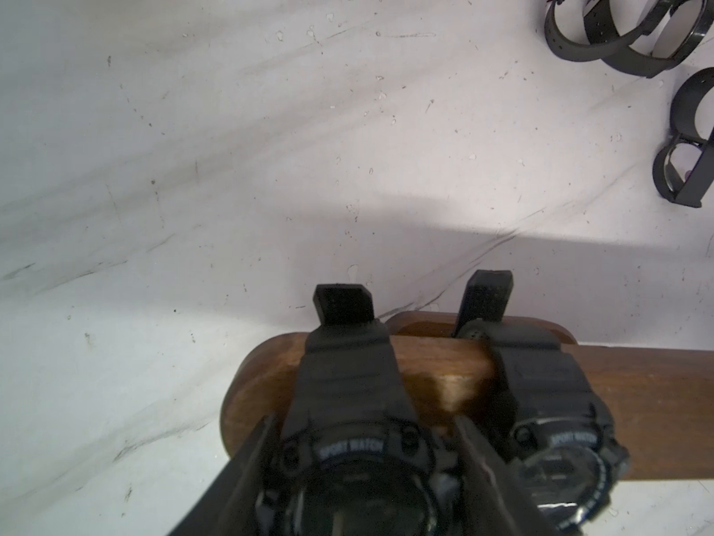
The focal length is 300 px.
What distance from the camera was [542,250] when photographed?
19.8 cm

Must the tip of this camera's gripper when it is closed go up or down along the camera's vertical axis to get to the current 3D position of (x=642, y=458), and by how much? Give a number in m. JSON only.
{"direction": "down", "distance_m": 0.020}

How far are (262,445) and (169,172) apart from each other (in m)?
0.16

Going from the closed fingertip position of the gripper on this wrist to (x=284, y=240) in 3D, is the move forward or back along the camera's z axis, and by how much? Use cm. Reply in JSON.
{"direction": "forward", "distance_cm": 8.5}

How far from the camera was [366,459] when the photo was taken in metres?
0.07

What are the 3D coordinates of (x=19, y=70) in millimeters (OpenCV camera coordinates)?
(-183, -101, 168)

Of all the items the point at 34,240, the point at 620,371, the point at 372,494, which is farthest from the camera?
the point at 34,240

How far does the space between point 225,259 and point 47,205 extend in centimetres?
9.6

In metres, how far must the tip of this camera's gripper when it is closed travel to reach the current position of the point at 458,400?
0.03

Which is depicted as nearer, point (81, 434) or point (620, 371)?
point (620, 371)

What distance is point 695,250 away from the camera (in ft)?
0.69

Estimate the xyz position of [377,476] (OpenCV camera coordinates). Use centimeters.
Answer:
(0.5, 4.5, 7.0)

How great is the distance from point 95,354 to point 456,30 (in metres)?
0.28

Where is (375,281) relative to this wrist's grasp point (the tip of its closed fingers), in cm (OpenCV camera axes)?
(0.8, -4.2, 9.0)

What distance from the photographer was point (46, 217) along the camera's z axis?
169 mm

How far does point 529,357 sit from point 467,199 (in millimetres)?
116

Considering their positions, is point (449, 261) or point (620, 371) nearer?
point (620, 371)

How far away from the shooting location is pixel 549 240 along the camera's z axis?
0.20 meters

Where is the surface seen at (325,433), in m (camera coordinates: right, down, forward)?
(-0.007, 0.037, 0.072)

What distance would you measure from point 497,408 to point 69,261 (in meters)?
0.22

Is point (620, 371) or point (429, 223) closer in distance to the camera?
point (620, 371)

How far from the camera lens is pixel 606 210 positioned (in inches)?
8.02

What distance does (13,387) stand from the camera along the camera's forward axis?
0.547 feet

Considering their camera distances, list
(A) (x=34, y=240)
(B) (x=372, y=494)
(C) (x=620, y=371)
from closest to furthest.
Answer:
(B) (x=372, y=494), (C) (x=620, y=371), (A) (x=34, y=240)

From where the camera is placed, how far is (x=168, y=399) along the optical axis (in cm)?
17.4

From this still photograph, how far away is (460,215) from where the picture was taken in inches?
7.57

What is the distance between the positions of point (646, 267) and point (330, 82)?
0.25 m
